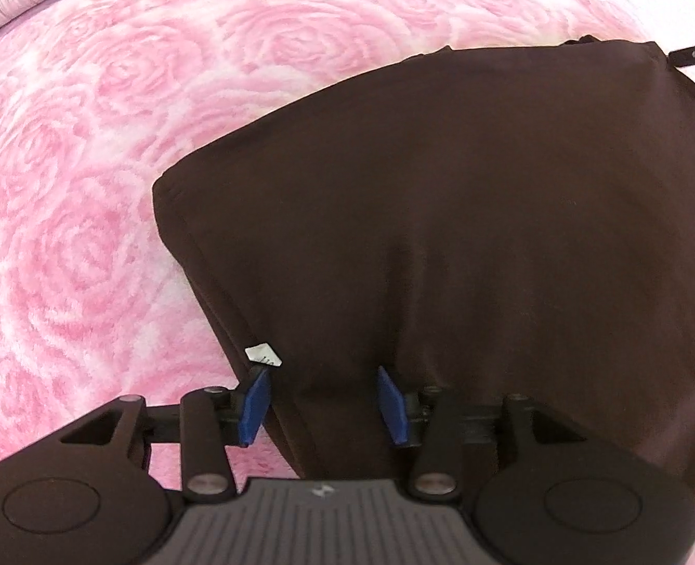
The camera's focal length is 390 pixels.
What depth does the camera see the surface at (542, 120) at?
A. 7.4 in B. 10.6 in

A. 7.4 in

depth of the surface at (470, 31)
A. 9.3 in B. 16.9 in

A. 9.3 in

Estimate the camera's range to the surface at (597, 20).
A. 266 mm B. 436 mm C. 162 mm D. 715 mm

A. 266 mm

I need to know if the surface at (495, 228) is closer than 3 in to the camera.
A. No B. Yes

A. No

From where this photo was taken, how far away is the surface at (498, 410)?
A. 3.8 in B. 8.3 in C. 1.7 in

A. 3.8 in

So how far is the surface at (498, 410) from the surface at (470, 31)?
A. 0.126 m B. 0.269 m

B. 0.269 m

